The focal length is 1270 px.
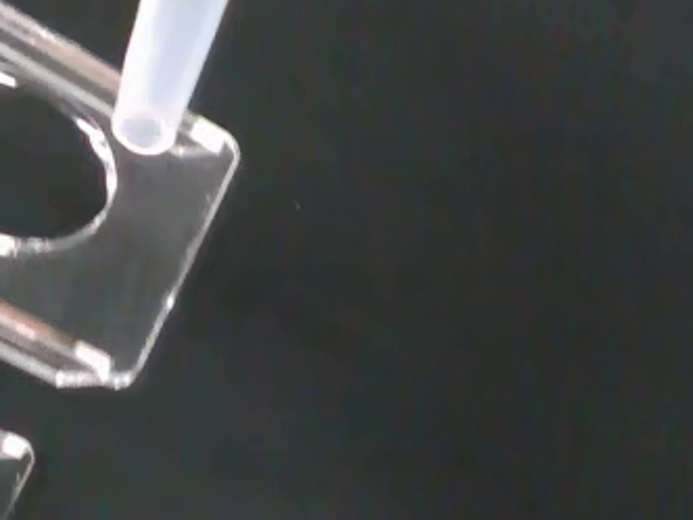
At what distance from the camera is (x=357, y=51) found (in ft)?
2.098

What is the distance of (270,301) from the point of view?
52.3cm

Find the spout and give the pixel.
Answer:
(170,40)

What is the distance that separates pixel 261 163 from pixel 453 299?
0.344 ft

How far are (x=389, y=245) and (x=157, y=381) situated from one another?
143 mm

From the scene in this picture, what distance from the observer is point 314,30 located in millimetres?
633

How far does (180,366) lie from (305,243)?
0.094 metres

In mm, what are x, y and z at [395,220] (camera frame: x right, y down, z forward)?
(22, -18, 586)

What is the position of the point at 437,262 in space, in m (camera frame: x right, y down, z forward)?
(0.042, 0.001, 0.583)

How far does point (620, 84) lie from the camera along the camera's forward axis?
736mm

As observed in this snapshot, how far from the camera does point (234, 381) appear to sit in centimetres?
49.3

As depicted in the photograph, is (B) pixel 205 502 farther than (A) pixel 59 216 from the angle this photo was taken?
No

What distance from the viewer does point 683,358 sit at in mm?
631

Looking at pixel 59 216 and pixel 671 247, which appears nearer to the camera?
pixel 59 216

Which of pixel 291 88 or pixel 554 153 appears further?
pixel 554 153

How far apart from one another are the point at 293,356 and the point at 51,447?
11.1 cm

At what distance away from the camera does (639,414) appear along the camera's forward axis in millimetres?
592

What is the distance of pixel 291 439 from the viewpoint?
0.490 m
